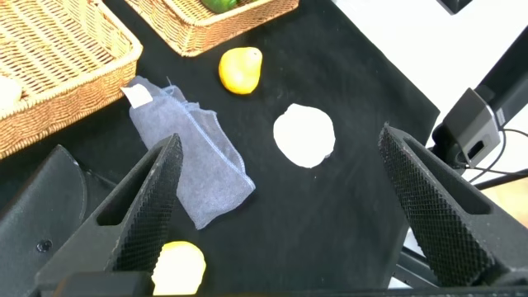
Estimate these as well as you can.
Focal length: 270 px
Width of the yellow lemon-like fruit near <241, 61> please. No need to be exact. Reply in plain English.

About 65 mm, judging by the image.

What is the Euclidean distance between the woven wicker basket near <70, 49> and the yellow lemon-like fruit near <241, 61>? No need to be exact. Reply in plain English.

approx 228 mm

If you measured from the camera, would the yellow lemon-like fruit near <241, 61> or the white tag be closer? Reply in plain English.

The white tag is nearer the lens.

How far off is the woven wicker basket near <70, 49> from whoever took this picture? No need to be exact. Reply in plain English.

The depth is 342 mm.

